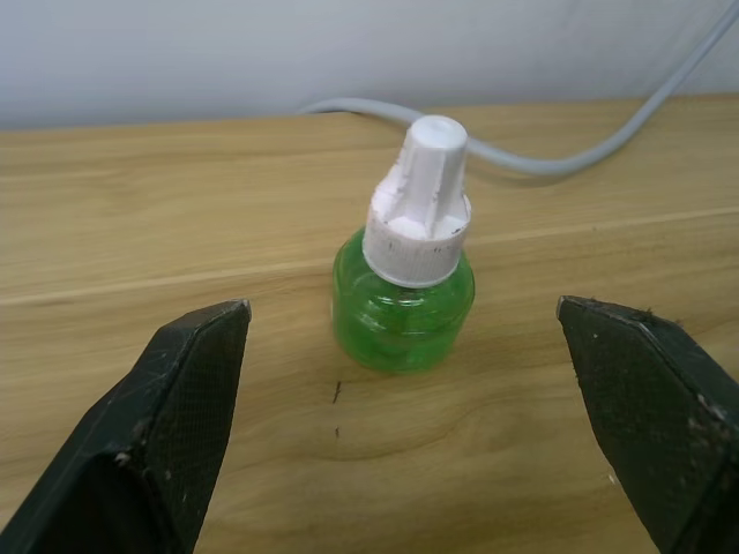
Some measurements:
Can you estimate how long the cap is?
Around 4.1 centimetres.
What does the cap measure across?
Around 2.2 centimetres.
